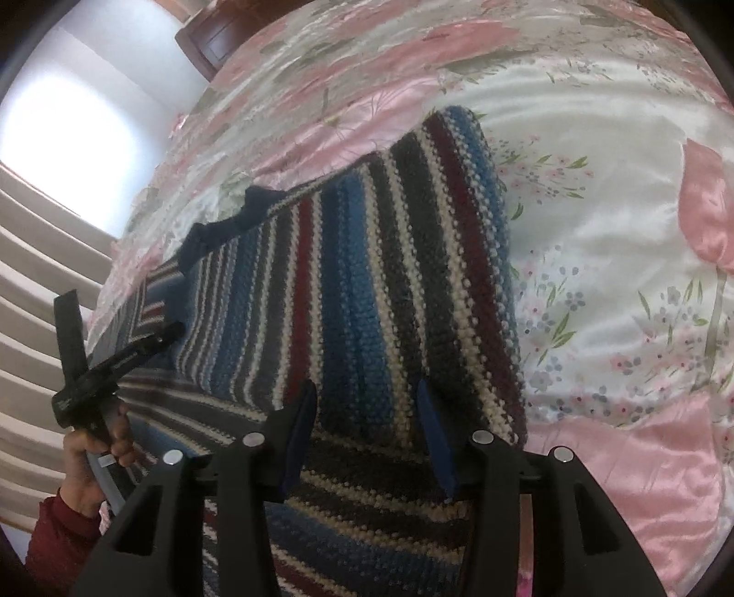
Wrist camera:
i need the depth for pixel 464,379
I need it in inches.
3.6 in.
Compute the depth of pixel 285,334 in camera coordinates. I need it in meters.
0.162 m.
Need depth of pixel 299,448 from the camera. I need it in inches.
3.3 in.
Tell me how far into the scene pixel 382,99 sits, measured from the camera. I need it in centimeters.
20.3 cm.
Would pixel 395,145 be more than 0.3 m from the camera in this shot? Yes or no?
No.
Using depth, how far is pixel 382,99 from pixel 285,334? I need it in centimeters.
22.1 cm.
